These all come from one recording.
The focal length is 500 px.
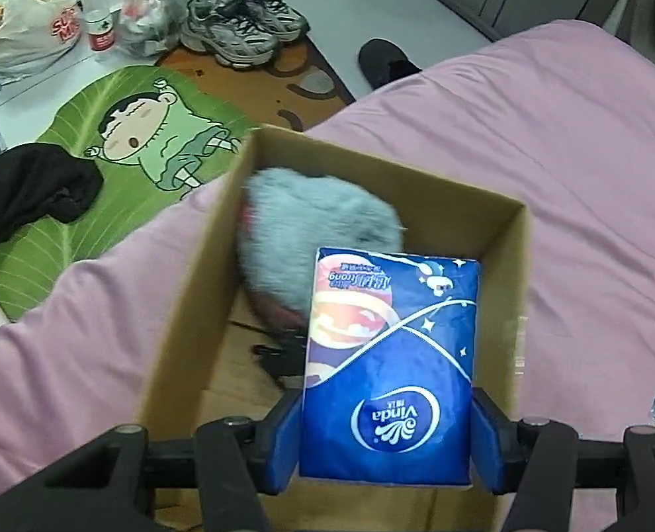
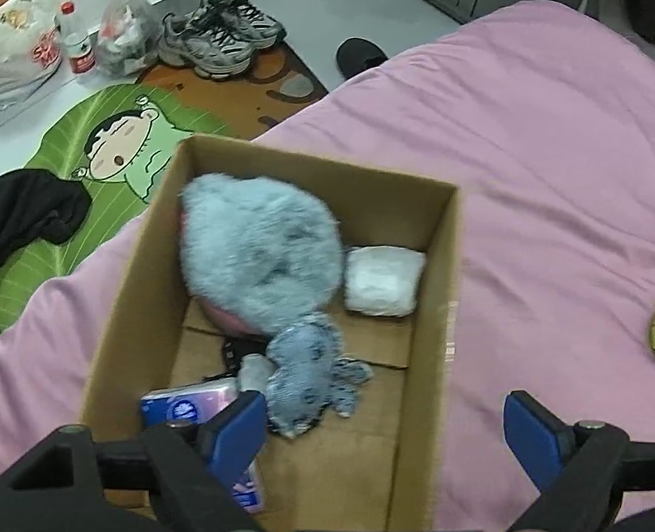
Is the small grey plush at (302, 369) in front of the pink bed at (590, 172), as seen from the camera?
yes
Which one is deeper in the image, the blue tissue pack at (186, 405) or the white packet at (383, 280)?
the white packet
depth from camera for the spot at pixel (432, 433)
18.6 centimeters
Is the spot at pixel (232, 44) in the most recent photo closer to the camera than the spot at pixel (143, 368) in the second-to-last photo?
no
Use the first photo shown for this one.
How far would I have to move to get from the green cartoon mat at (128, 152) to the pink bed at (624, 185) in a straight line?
82.7 centimeters
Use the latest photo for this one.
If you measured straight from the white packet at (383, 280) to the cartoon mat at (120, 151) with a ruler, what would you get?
81.2 centimeters
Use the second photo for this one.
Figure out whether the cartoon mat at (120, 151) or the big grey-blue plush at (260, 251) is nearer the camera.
the big grey-blue plush
